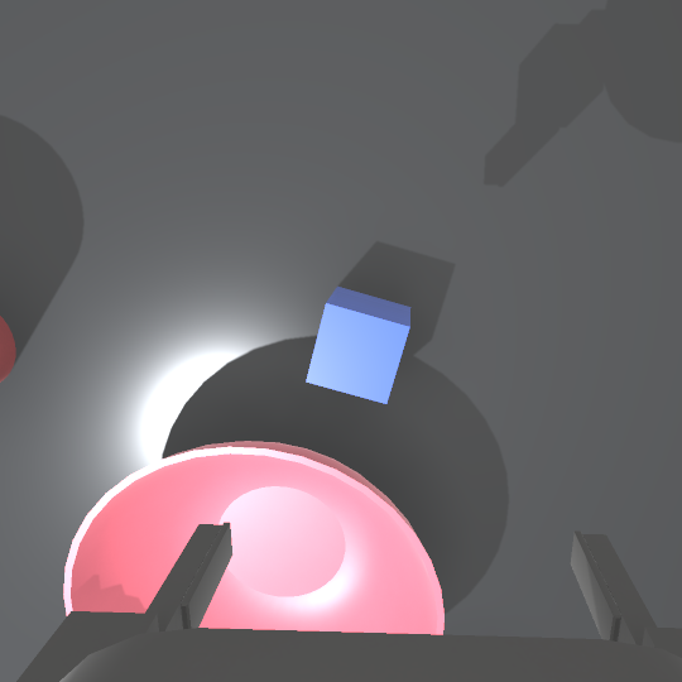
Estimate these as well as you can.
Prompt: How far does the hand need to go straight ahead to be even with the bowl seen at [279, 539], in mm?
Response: 130

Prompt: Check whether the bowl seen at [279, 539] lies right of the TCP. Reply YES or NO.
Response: NO

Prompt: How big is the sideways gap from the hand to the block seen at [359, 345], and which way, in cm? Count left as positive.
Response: 1.8

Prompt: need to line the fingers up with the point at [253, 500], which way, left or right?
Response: left

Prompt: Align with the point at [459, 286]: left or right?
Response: right

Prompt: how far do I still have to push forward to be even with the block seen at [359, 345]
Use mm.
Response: 99

